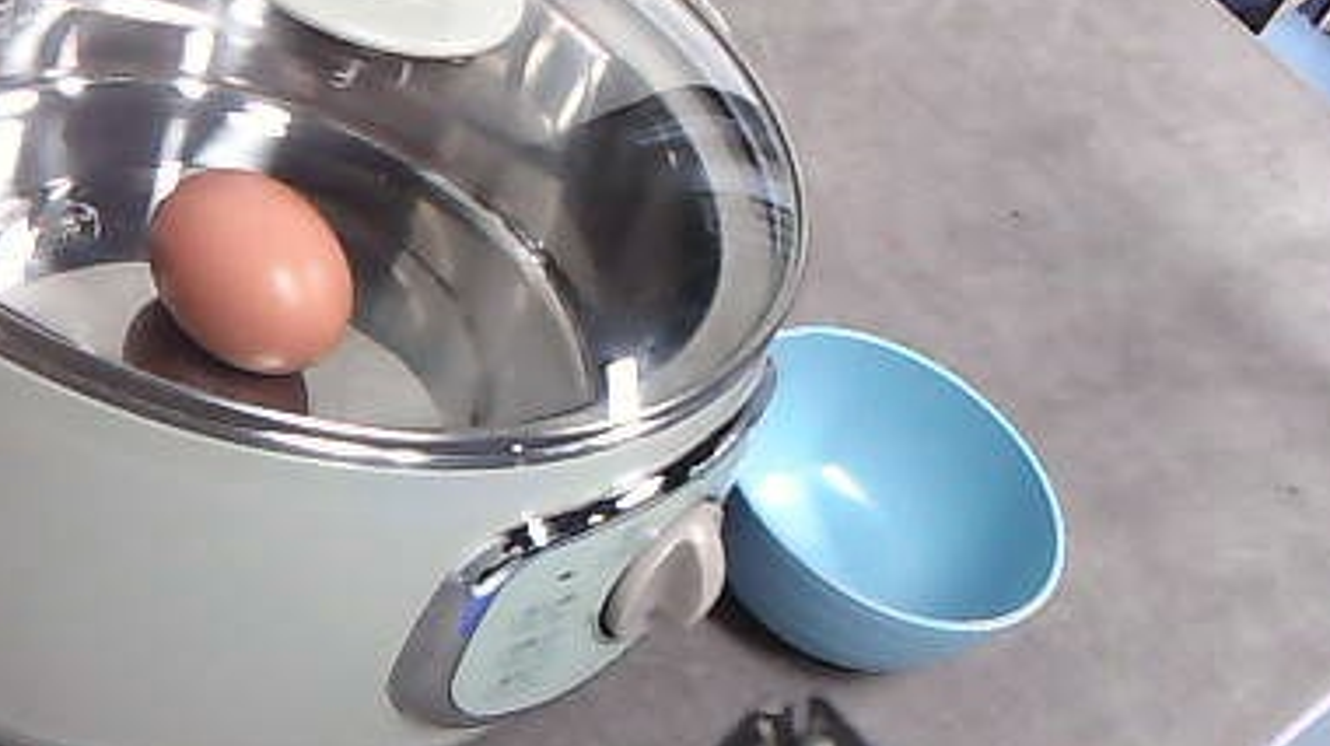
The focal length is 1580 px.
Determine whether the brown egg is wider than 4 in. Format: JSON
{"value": false}
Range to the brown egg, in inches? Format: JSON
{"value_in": 15.0}
